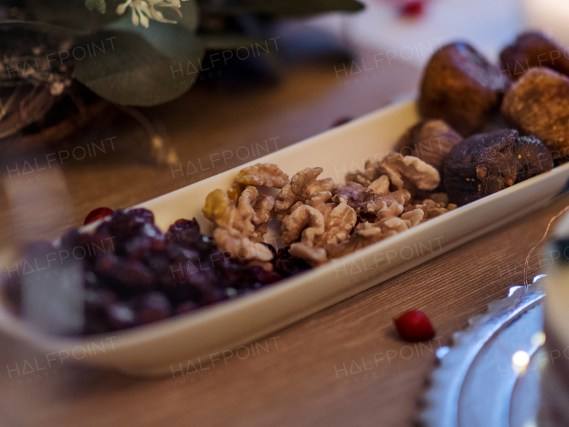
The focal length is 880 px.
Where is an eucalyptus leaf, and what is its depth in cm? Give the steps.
Pixel: (140, 62)
Opposite edges: (74, 66), (199, 60)
Size in the image = √((199 - 74)² + (66 - 60)²) = 125 px
Physical size ≈ 5.9 cm
Distance = focal length × physical size / size in the image = 880 × 5.9 / 125 = 41.5 cm
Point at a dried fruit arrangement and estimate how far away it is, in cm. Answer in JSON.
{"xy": [344, 207], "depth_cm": 35.7}
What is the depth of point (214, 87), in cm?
48.7
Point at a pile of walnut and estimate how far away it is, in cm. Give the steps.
Pixel: (323, 209)
Opposite edges: (207, 218), (445, 194)
Size in the image = √((445 - 207)² + (218 - 194)²) = 239 px
Physical size ≈ 9.7 cm
Distance = focal length × physical size / size in the image = 880 × 9.7 / 239 = 35.7 cm
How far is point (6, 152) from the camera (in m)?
0.41
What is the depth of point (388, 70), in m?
0.51
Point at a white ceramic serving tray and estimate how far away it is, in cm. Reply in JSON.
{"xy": [337, 272], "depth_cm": 33.1}
